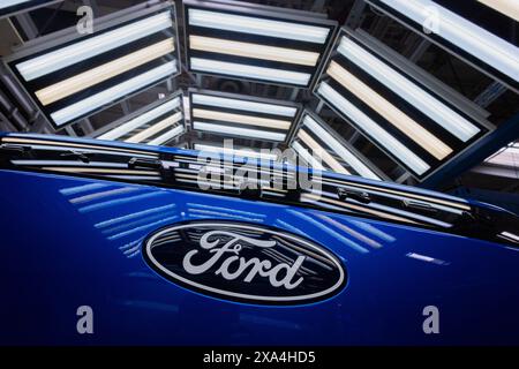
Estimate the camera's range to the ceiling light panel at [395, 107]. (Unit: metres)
approx. 3.07 metres

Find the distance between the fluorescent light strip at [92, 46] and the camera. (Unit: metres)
approx. 2.97 metres

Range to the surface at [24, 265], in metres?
approx. 1.36 metres

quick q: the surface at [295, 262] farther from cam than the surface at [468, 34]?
no

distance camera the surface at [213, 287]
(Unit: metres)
approx. 1.41 metres

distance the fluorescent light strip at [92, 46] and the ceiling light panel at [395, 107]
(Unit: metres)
approx. 2.56 metres

